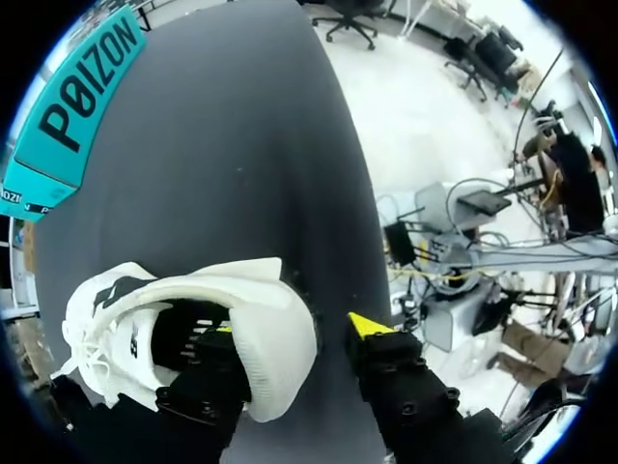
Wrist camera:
A straight line from the point at (x=195, y=332) to the shoe at (x=223, y=301) would be 6 centimeters long.
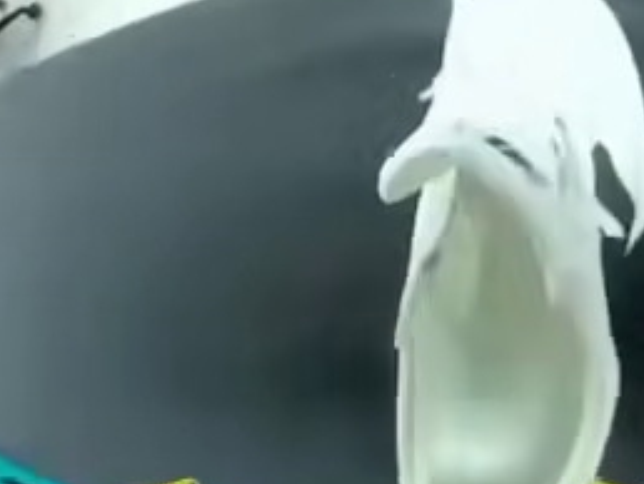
A straight line from the point at (x=622, y=402) to the point at (x=175, y=255) would be 28 centimeters long.
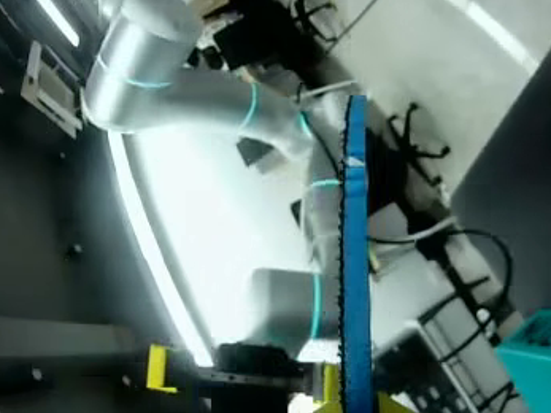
A straight line from the point at (x=391, y=107) to the point at (x=197, y=140) would be 227 centimeters long.
